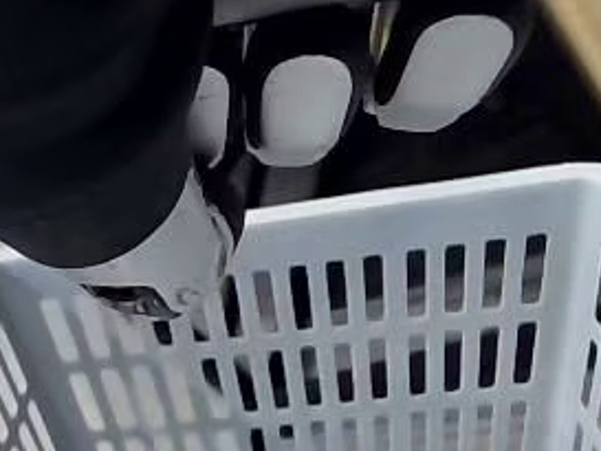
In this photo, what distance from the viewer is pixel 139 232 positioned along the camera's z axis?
0.08 meters

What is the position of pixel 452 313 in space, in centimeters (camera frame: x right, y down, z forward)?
(6.3, 3.7, 30.0)

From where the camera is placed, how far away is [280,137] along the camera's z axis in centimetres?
9.9

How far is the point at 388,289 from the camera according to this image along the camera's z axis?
1.018 ft

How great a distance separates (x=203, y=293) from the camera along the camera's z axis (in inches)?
4.41

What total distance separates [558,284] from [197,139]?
0.23 m

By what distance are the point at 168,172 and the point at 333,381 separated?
27.3 cm

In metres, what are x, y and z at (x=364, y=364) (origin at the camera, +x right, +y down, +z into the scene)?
(0.028, 0.064, 0.318)

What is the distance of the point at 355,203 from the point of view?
0.29m

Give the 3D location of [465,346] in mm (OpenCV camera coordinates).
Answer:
(71, 54, 315)

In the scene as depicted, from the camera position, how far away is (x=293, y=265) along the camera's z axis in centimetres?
27.8

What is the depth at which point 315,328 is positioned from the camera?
11.89 inches

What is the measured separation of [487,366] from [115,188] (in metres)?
0.31

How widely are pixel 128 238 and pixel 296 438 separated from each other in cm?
27.1

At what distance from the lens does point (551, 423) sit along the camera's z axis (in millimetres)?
323

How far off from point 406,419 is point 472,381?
0.115 ft

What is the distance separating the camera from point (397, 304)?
310 millimetres

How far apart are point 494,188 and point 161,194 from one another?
0.23 m
